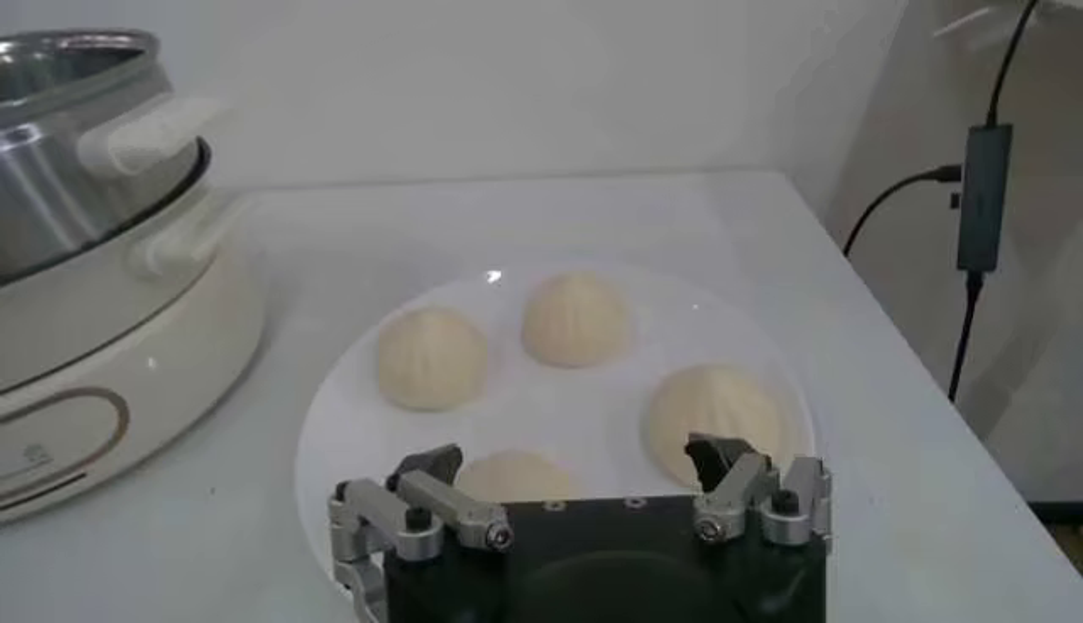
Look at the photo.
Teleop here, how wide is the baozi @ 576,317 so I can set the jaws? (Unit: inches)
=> 3.3 inches
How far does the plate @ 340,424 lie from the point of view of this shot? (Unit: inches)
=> 14.3 inches
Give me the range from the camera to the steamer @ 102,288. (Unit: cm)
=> 31.5 centimetres
